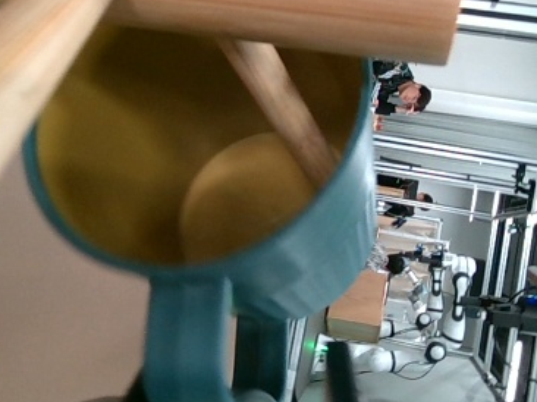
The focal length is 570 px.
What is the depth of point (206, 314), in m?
0.10
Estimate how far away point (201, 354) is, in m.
0.10
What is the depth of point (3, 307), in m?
0.45
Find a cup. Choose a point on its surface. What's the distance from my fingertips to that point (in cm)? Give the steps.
Where the fingertips would meet: at (253, 369), depth ≈ 16.4 cm
Cup: at (159, 169), depth ≈ 15.8 cm
Forward = object depth - fingertip depth = 15.8 - 16.4 = -0.6 cm
Right of the fingertips ≈ -2.6 cm
Down from the fingertips ≈ -5.8 cm
Total distance = √(forward² + right² + down²) = √((-0.6)² + (-2.6)² + (-5.8)²) = 6.4 cm
